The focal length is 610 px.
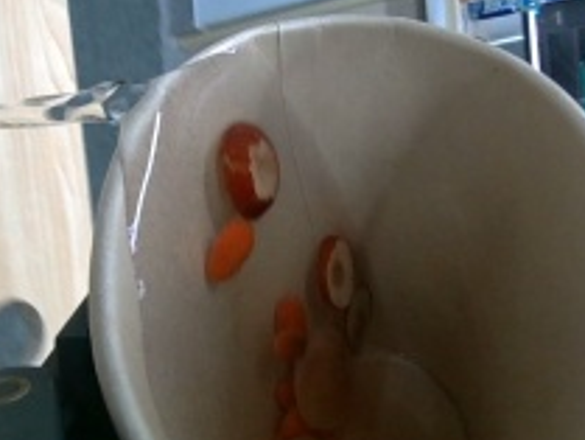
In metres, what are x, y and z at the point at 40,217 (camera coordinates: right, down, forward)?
(-0.178, -0.002, 0.429)

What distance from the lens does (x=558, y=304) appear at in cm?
9.3

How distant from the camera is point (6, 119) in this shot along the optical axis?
0.409m

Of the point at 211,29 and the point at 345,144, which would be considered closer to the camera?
the point at 345,144

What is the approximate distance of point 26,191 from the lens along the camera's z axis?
1.380 ft

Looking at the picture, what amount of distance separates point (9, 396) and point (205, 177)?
1.80 inches

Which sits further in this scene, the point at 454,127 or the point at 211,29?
the point at 211,29

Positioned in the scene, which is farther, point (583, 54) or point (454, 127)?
point (583, 54)

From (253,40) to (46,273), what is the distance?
37.5 cm

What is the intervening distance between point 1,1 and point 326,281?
1.249ft

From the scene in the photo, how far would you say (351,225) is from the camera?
0.452 ft

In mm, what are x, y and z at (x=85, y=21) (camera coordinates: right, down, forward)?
(-458, -440, 1356)

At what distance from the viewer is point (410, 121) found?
119mm

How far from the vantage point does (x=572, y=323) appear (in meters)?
0.090

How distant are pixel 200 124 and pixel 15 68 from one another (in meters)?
0.379

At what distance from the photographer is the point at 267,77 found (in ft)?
0.353

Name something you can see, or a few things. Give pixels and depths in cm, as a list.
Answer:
- cup (488,248): 11.6 cm

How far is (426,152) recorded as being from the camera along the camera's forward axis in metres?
0.121
